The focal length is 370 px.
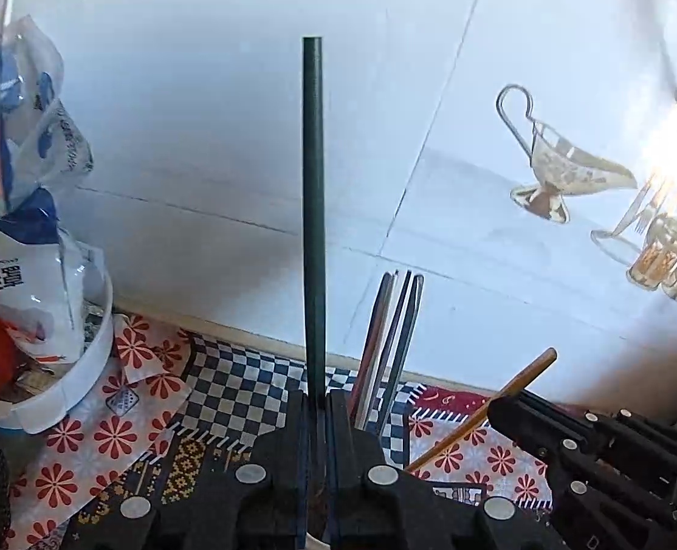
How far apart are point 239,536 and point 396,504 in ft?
0.108

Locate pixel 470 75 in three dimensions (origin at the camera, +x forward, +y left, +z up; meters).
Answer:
(0.195, -0.081, 0.123)

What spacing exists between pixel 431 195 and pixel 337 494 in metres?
0.218

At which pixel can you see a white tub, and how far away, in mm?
[75,378], 222 mm

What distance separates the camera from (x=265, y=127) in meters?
0.230

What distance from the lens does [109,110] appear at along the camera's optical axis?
219 mm

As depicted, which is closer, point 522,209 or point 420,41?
point 420,41

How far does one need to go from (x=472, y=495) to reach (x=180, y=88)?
0.449 meters

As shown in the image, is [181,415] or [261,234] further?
[181,415]

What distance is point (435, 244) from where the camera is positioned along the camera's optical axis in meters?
0.277

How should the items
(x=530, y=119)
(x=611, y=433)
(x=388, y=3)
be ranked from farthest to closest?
(x=530, y=119)
(x=388, y=3)
(x=611, y=433)

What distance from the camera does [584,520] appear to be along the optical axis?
78 millimetres

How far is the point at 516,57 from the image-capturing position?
182 mm

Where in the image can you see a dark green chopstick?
(313, 208)

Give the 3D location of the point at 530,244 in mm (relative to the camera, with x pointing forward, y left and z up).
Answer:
(267, -151, 26)

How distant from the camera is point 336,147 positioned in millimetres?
237

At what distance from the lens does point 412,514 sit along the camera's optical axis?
61mm

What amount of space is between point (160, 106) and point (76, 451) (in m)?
0.289

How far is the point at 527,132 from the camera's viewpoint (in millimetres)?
212
